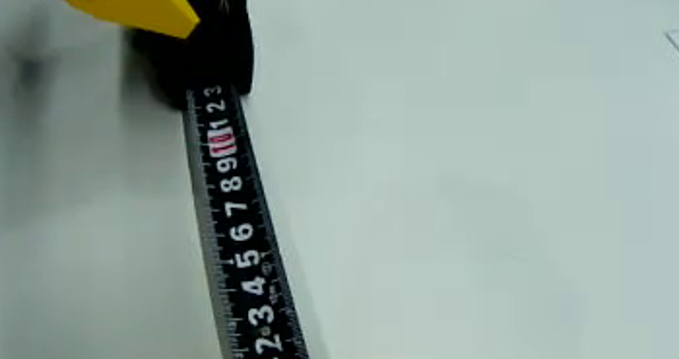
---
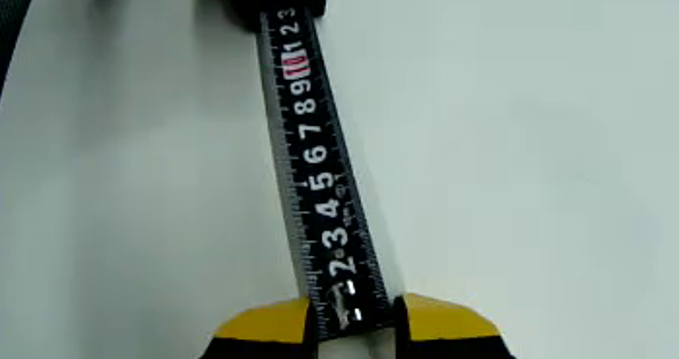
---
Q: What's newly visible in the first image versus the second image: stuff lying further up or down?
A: up
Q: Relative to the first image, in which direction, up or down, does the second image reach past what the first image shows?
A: down
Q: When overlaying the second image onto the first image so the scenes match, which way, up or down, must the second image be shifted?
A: down
